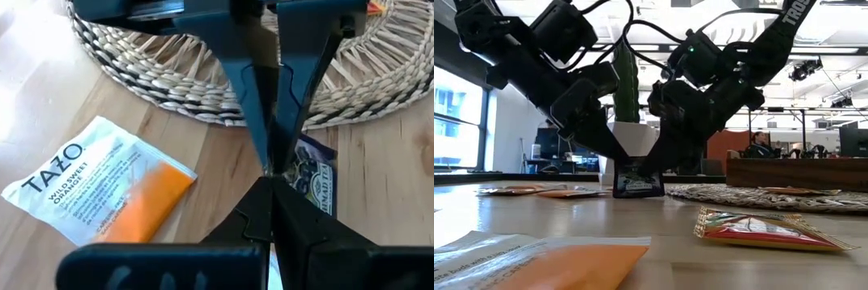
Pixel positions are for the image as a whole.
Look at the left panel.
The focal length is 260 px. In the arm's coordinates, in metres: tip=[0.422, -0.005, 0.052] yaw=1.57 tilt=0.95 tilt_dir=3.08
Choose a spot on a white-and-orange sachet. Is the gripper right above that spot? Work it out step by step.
White-and-orange sachet: pixel (99, 189)
Where the gripper would land: (262, 224)
Error right in the image ≈ -0.091 m
Error up in the image ≈ 0.015 m
Image right, in the arm's axes = (cos(yaw), sin(yaw)) = (cos(1.57), sin(1.57)) = (0.001, 1.000)
Image up, in the arm's axes = (-sin(yaw), cos(yaw)) = (-1.000, 0.001)
Move = error right × image right + error up × image up = -0.091 × (0.001, 1.000) + 0.015 × (-1.000, 0.001) = (-0.015, -0.091) m
Goal = tip + move = (0.422, -0.005) + (-0.015, -0.091) = (0.407, -0.096) m
Length of the move = √((-0.015)² + (-0.091)²) = 0.092 m
Lined up (within 0.02 m)? 0.092 ≥ 0.02, so no
